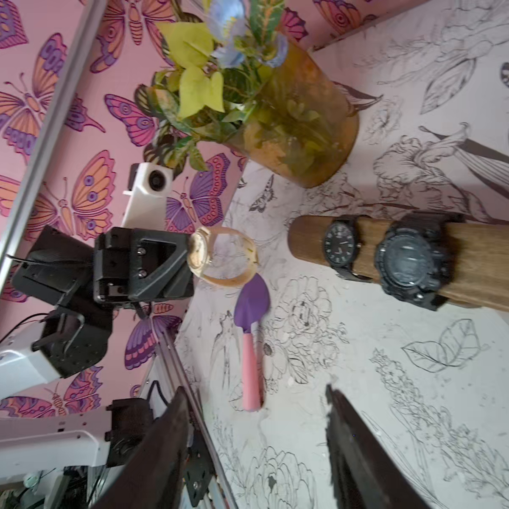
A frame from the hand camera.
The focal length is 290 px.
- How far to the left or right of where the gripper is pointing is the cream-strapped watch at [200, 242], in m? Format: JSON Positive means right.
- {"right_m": -0.050}
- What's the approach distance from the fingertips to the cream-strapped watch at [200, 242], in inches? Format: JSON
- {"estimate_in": 6.3}
